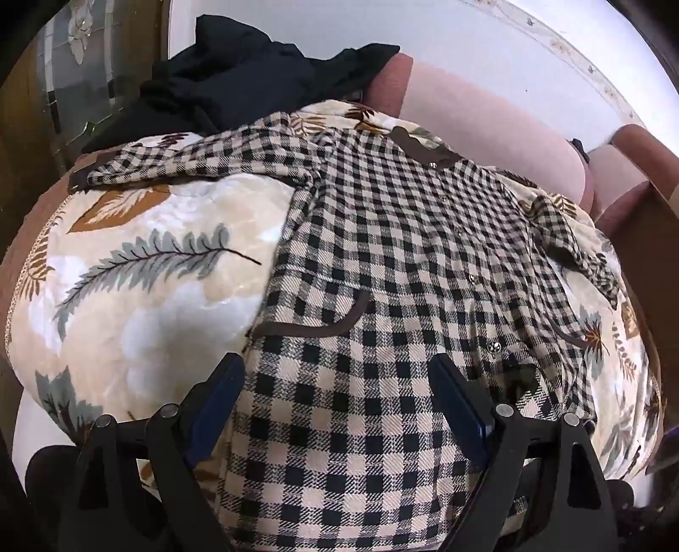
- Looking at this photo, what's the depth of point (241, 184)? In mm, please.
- 269 millimetres from the camera.
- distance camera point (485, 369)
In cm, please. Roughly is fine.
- Roughly 20 centimetres.
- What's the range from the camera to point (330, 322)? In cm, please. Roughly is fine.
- It's 21 centimetres away.
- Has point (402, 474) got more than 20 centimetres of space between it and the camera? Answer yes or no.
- No.
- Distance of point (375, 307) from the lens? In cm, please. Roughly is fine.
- Around 22 centimetres.
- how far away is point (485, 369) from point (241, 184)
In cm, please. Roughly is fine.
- ~32 centimetres
